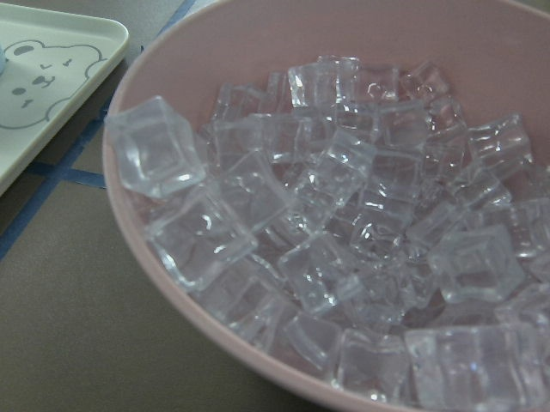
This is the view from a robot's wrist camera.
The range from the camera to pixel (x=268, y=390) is 17.1cm.
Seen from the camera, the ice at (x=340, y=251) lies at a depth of 14.6cm.
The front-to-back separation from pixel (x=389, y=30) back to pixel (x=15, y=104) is 6.8cm.
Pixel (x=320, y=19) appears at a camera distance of 21.1cm.
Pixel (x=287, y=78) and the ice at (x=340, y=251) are 11.2cm apart.
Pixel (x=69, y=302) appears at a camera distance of 19.4cm.
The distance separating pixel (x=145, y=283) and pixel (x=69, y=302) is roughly 3.7cm.
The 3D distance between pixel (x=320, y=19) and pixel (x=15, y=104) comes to 22.1cm.
